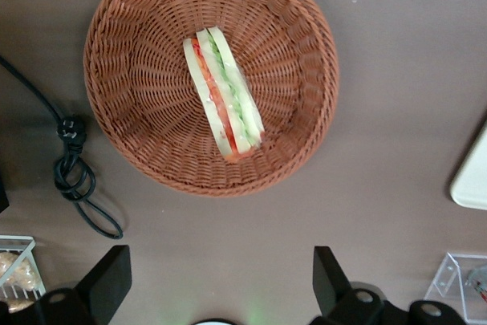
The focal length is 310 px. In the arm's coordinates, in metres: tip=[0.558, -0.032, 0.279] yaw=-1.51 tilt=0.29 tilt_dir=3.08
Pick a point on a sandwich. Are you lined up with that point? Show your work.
Sandwich: at (232, 112)
Where the gripper would land: (240, 129)
Gap right in the image ≈ -0.008 m
Gap up in the image ≈ 0.015 m
Image right, in the arm's axes = (cos(yaw), sin(yaw)) = (cos(-1.51), sin(-1.51)) = (0.061, -0.998)
Image up, in the arm's axes = (-sin(yaw), cos(yaw)) = (0.998, 0.061)
Move = gap right * image right + gap up * image up = -0.008 * (0.061, -0.998) + 0.015 * (0.998, 0.061) = (0.014, 0.009) m
New position = tip + move = (0.558, -0.032) + (0.014, 0.009) = (0.572, -0.023) m
Distance to move = sqrt(0.014^2 + 0.009^2) = 0.017 m
Lined up (within 0.02 m)? 0.017 < 0.02, so yes
